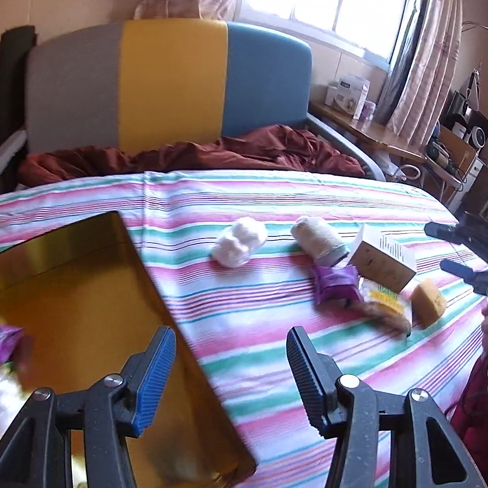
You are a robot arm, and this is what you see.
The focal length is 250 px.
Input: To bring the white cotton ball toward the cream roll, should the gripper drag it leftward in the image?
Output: No.
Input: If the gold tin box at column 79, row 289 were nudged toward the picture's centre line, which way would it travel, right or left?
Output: Right.
